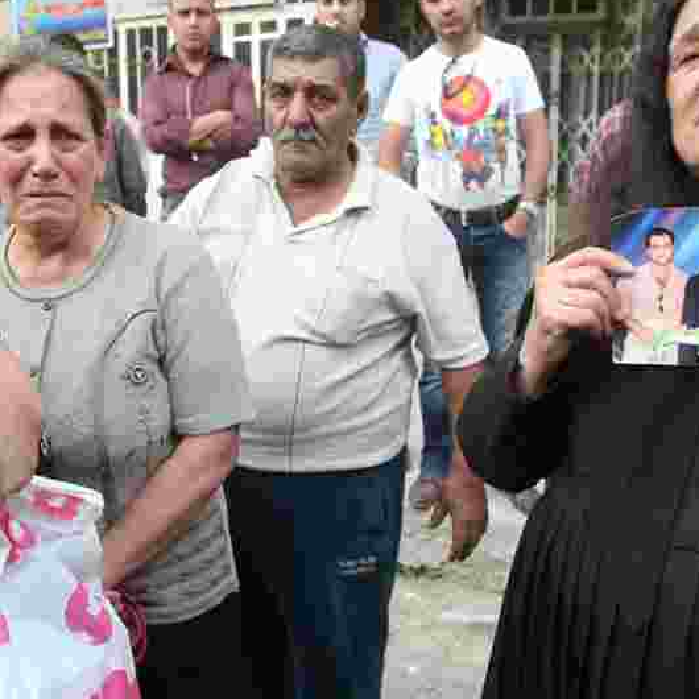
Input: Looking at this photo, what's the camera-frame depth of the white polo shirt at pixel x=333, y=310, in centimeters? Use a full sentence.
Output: From the lens, the white polo shirt at pixel x=333, y=310 is about 289.3cm away.
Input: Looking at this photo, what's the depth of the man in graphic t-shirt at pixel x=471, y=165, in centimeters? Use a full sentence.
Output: From the lens, the man in graphic t-shirt at pixel x=471, y=165 is about 458.1cm away.
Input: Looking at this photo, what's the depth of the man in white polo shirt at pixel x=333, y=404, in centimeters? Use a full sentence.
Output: From the lens, the man in white polo shirt at pixel x=333, y=404 is about 293.6cm away.
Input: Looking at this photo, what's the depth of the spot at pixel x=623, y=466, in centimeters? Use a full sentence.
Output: From the lens, the spot at pixel x=623, y=466 is about 211.2cm away.
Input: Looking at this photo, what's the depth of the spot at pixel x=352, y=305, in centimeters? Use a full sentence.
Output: From the lens, the spot at pixel x=352, y=305 is about 289.8cm away.
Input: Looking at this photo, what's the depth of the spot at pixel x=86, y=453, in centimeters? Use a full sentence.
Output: From the lens, the spot at pixel x=86, y=453 is about 245.3cm away.
